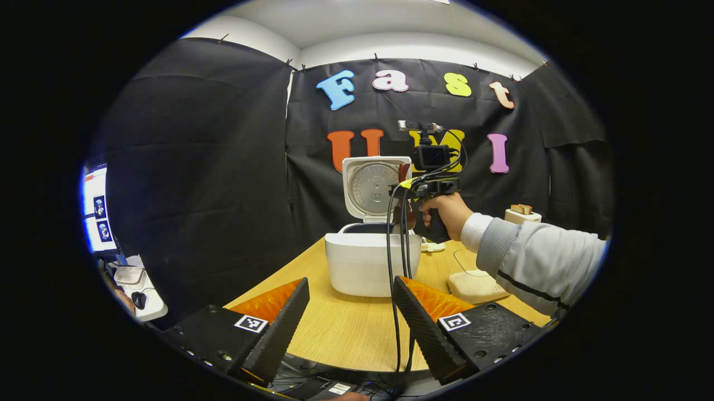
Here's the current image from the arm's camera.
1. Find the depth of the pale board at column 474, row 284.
335 millimeters.
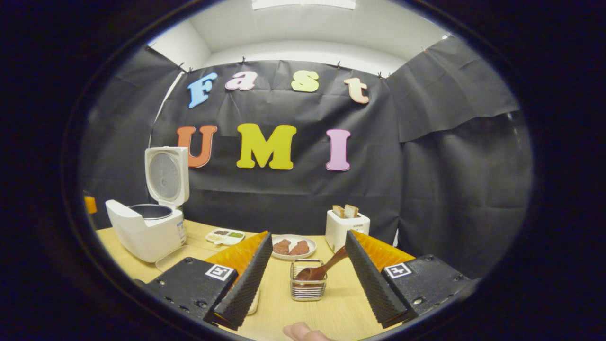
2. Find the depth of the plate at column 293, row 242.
580 millimeters.
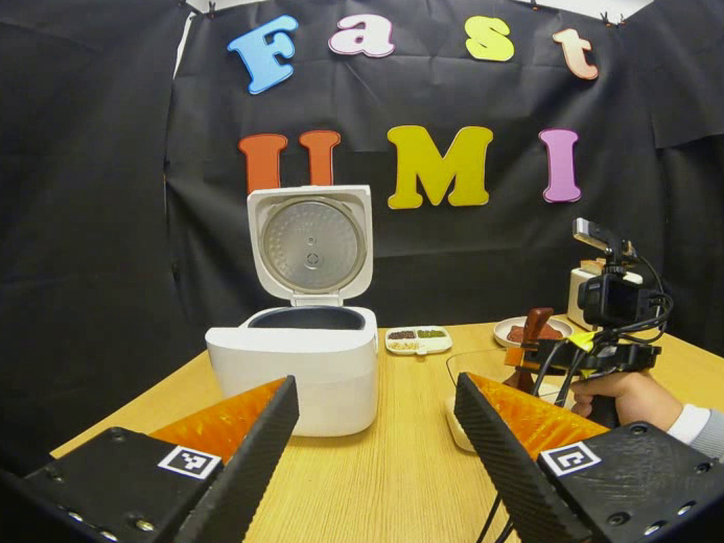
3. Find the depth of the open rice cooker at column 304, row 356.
347 millimeters.
